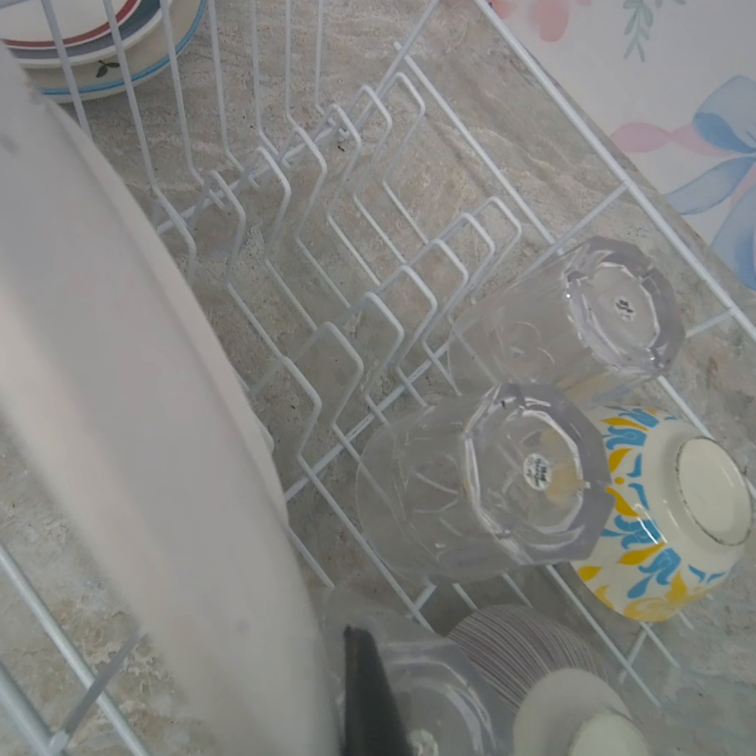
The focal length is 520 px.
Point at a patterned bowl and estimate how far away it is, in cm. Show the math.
Pixel: (670, 546)
Edges: (654, 621), (675, 417)
Size in pixels = √((675 - 654)² + (621 - 417)²) = 205 px
Real size ≈ 10.6 cm
Depth = focal length · real size / size in pixels = 520 · 10.6 / 205 = 26.9 cm
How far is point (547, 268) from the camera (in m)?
0.256
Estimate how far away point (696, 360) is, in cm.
41.7
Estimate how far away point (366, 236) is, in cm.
34.9
